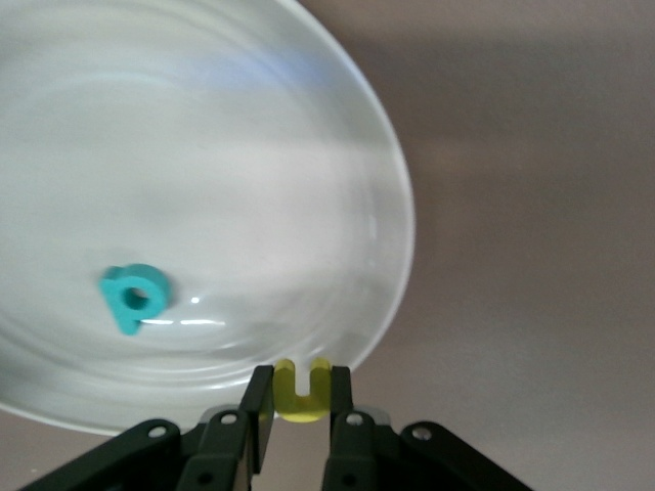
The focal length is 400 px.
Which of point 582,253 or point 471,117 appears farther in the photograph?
point 582,253

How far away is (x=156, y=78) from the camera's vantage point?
12.6cm

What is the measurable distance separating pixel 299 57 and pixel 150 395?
169mm

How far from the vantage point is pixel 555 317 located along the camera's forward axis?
0.20 meters

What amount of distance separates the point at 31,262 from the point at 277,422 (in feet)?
0.49

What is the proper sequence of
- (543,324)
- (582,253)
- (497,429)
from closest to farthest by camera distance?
(582,253) → (543,324) → (497,429)

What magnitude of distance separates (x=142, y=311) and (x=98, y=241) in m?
0.03

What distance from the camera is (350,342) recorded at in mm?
175

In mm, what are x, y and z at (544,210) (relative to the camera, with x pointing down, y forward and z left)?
(-16, 170, -93)

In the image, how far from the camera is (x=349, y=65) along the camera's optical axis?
11.1 cm

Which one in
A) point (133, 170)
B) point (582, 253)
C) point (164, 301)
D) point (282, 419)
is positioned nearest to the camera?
point (133, 170)

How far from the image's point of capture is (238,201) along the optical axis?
0.496 ft

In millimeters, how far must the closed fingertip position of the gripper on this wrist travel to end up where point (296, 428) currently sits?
86

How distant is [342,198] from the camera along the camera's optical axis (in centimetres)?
14.9

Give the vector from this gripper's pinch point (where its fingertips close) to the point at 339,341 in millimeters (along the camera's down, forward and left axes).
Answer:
(-18, 14, -15)

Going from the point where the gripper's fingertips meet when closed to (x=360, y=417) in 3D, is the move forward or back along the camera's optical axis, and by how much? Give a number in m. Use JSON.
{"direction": "back", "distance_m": 0.046}

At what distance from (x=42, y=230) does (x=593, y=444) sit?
345 millimetres

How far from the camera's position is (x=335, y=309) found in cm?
17.4

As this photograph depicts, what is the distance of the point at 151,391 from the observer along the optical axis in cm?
19.2

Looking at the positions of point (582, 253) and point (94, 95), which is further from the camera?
point (582, 253)

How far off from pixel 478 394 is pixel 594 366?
68 millimetres

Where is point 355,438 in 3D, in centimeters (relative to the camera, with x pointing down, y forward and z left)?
(5.3, 10.9, -0.7)

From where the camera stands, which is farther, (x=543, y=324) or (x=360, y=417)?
(x=543, y=324)

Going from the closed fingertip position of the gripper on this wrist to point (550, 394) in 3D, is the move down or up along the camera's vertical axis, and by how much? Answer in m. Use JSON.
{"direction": "down", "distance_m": 0.029}

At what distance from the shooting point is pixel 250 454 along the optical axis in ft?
0.40

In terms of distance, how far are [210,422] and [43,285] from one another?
0.332 ft

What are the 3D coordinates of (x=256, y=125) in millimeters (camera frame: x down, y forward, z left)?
(-42, 137, 25)
